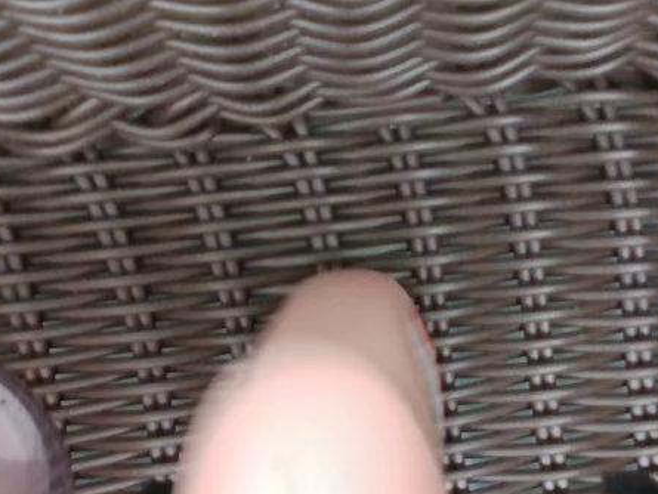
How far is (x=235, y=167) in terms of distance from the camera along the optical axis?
0.182 m

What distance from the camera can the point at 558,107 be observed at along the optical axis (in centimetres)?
18.3

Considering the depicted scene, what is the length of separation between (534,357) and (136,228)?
87 millimetres

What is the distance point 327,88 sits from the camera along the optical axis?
0.175 meters

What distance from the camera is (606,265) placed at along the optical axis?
0.186 m

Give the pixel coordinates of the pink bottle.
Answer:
(321, 476)

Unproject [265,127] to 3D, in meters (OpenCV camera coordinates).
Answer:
(-0.013, -0.024, 0.181)

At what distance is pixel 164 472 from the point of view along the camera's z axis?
0.188 metres

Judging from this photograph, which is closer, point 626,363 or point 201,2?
point 201,2

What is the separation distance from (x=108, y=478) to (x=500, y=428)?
0.083m

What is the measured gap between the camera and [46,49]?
152 mm

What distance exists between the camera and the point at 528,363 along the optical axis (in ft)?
0.617

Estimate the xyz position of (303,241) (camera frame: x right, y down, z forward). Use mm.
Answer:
(-5, -1, 185)

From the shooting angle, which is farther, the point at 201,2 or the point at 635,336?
the point at 635,336

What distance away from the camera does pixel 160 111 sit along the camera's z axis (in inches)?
6.89

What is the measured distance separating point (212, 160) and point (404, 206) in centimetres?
4.0

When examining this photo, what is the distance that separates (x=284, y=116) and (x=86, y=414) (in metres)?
0.073
